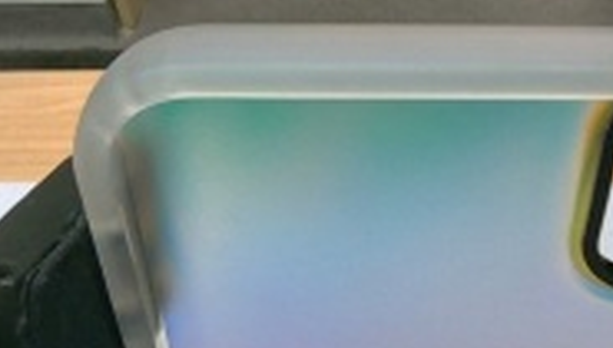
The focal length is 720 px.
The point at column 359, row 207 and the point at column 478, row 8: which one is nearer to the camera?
The point at column 359, row 207 is in front.

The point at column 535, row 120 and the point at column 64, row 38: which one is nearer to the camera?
The point at column 535, row 120 is in front.

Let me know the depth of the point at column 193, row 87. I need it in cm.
Maybe 5.7 cm.

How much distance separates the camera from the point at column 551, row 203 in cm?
Roughly 7.2 cm from the viewpoint.

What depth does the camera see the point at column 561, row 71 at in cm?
Approximately 5.6 cm.

